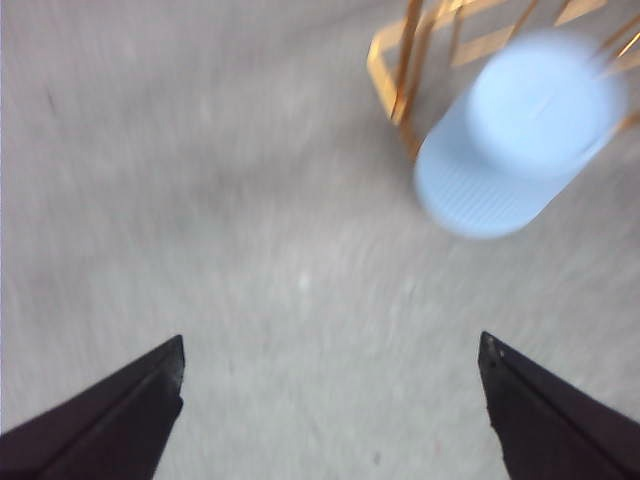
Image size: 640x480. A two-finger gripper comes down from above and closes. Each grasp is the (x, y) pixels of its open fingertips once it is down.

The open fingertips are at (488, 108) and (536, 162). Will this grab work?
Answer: No

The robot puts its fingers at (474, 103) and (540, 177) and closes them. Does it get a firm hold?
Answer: No

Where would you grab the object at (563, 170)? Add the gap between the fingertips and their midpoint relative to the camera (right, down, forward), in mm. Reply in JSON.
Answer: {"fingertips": [[451, 76], [563, 205]], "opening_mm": 83, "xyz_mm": [85, -49, 222]}

